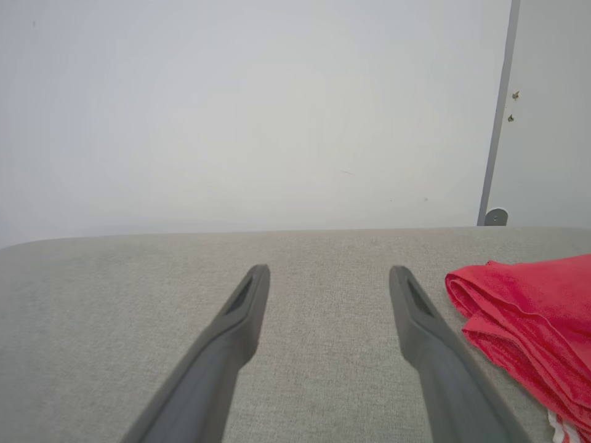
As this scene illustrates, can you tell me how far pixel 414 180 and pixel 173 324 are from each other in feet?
1.486

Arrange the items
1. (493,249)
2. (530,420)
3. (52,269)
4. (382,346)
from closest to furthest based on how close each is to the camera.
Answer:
(530,420), (382,346), (493,249), (52,269)

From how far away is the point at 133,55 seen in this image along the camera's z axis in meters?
0.542

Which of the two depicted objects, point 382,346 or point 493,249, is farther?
point 493,249

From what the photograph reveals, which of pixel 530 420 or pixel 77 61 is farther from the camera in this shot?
pixel 77 61

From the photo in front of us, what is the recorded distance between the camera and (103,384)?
0.262 metres

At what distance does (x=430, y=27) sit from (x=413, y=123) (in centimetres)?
14.0

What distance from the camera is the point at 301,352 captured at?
249 mm

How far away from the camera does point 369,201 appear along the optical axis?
59.0 centimetres

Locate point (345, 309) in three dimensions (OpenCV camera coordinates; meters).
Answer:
(0.047, 0.082, 0.281)

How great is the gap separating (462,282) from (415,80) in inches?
14.23

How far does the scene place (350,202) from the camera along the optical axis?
60.0 centimetres

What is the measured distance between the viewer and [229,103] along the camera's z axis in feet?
1.816

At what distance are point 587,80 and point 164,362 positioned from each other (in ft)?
2.165

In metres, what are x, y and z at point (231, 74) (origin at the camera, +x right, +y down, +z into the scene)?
(-0.108, -0.251, 0.524)

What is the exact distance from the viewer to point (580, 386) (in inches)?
6.37

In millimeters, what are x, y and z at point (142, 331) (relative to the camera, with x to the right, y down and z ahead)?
(-146, 106, 304)

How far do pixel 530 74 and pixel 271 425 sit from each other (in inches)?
22.22

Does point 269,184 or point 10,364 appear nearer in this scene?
point 10,364

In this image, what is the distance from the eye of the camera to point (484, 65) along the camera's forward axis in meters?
0.429

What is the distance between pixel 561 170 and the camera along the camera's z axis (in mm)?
482

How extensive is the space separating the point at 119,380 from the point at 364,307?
218mm

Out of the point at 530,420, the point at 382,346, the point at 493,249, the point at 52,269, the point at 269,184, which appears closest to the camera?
the point at 530,420
